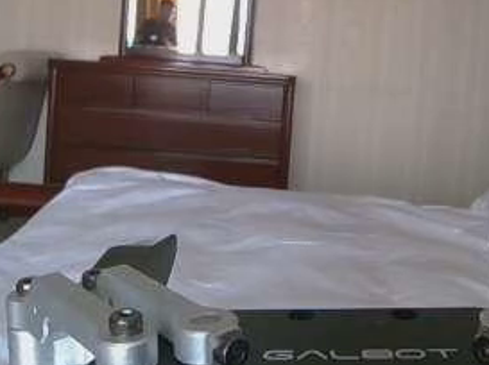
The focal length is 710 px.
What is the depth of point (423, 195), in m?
3.810
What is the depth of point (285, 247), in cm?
128.4
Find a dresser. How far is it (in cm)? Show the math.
Location: (215, 122)
Opposite edges: (49, 119), (291, 124)
Size in the image = √((291 − 49)² + (124 − 119)²) = 242 px
Actual size ≈ 111.6 cm
Distance from the camera = focal length × actual size / size in the image = 710 × 111.6 / 242 = 327.4 cm
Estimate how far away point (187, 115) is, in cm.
327.8
